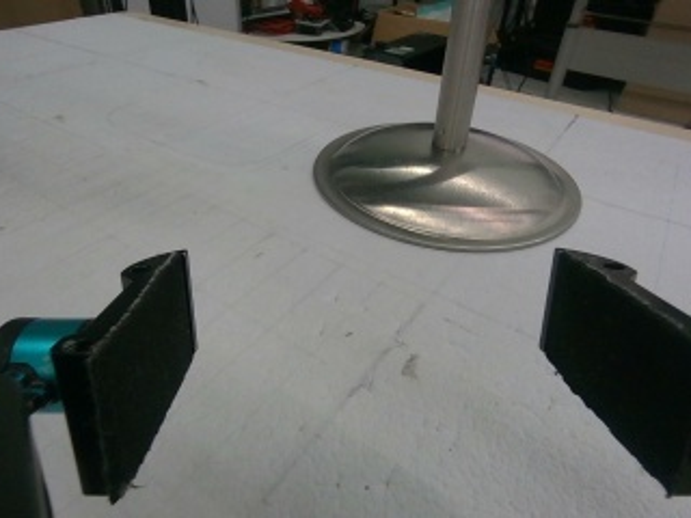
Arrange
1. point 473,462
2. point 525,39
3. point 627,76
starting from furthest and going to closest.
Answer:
point 525,39 > point 627,76 > point 473,462

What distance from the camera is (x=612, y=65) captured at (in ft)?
5.605

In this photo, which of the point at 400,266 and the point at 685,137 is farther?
the point at 685,137

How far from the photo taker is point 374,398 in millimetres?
151

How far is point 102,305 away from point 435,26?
2.553 m

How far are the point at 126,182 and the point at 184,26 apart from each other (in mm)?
446

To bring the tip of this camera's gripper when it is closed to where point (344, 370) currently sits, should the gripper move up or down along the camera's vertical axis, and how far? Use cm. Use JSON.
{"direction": "down", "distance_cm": 3.1}

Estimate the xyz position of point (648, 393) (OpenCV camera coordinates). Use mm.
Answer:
(47, 21, 75)

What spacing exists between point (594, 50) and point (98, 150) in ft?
6.182

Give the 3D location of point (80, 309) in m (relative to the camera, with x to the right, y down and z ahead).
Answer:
(-0.101, 0.019, 0.174)

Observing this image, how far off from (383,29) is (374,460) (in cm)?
272.5

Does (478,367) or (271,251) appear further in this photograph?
(271,251)

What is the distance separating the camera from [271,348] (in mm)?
164

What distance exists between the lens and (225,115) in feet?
1.100

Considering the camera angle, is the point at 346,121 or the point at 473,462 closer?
the point at 473,462

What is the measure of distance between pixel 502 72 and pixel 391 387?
2.967 m

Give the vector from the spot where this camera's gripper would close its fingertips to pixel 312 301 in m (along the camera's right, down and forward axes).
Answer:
(-0.016, 0.010, 0.072)

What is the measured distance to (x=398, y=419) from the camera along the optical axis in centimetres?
14.6

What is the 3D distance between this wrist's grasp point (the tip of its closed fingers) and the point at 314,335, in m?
0.063

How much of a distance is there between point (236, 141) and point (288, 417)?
209 mm

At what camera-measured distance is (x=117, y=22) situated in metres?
0.569

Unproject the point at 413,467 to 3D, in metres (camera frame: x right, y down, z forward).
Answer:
(0.019, 0.059, 0.134)

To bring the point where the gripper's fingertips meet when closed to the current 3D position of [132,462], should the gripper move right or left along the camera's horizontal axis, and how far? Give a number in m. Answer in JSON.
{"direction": "left", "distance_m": 0.034}

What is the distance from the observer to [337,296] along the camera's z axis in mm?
188

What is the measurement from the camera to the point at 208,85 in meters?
0.389

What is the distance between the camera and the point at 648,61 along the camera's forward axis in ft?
5.402

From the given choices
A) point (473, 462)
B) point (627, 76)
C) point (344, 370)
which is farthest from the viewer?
point (627, 76)
